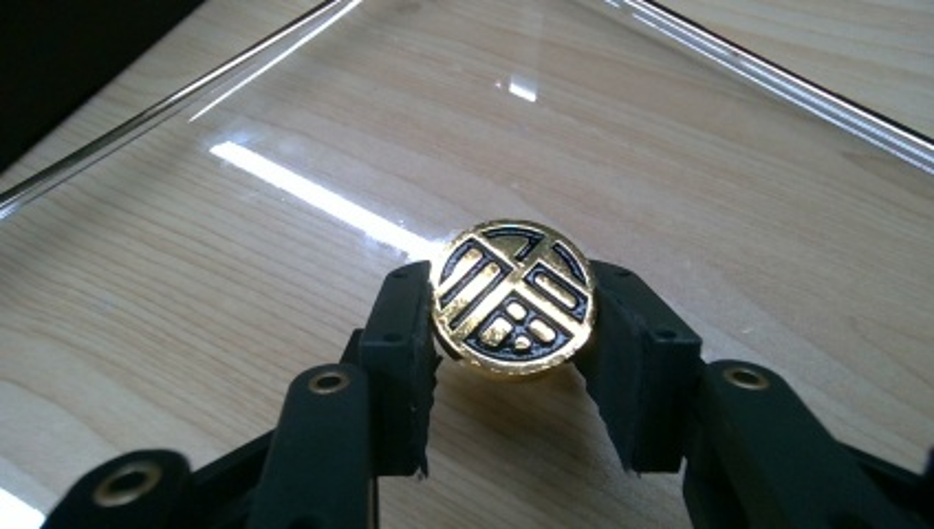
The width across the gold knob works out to 2.6 cm.
